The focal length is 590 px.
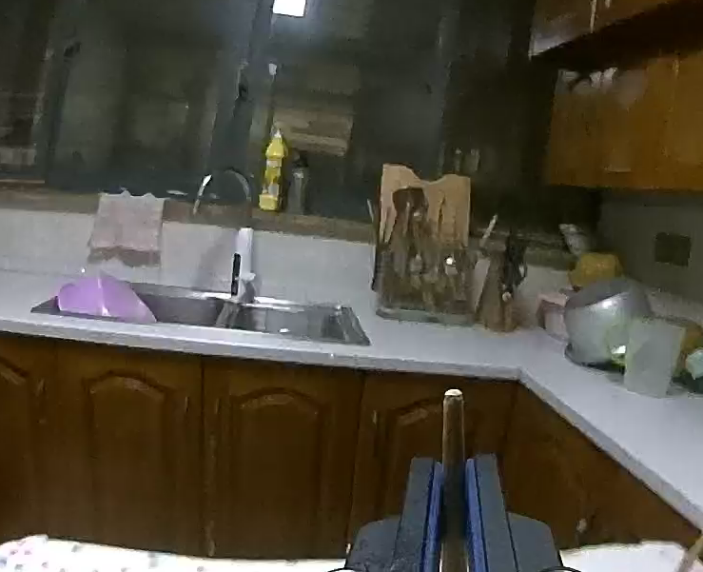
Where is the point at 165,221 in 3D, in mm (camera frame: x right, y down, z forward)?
(-564, -196, 1702)

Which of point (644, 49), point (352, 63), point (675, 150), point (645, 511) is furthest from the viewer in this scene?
point (352, 63)

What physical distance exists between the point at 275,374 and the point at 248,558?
0.478 meters

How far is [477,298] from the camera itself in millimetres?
1692

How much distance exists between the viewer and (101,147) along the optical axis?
1808mm

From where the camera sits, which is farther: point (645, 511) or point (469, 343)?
point (469, 343)

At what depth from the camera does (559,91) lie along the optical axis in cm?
183.1

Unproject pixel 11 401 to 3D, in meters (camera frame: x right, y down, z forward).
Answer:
(-0.799, 0.246, 1.182)

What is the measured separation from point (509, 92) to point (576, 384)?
1152 mm

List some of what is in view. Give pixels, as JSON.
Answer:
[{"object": "white counter", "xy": [456, 346]}]

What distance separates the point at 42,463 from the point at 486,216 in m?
1.541

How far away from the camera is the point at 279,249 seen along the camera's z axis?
1.744m

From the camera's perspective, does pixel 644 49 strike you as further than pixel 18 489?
Yes

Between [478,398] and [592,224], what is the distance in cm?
102.9

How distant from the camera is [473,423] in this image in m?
1.317

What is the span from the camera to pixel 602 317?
129.9 cm

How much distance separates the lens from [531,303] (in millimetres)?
1841

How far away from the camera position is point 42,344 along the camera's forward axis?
3.859 feet
